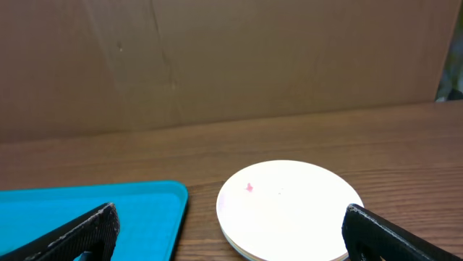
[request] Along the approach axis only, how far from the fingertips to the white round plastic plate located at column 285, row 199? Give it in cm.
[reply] Approx. 19.0 cm
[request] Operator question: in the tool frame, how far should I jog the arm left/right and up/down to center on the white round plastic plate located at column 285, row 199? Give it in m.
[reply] Right by 0.078 m, down by 0.156 m
